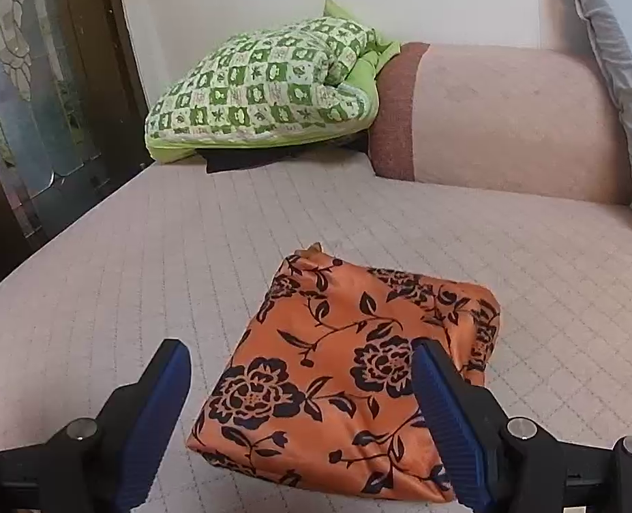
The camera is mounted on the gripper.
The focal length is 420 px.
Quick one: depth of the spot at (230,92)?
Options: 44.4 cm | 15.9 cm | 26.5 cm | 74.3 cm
74.3 cm
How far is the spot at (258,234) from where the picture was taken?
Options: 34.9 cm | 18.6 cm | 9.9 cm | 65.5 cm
65.5 cm
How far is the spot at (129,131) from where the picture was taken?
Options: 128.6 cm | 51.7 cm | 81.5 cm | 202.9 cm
128.6 cm
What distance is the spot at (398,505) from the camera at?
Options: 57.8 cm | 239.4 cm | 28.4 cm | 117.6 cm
28.4 cm
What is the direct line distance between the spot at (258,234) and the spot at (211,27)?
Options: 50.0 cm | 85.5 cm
85.5 cm
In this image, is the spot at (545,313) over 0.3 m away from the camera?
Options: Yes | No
Yes
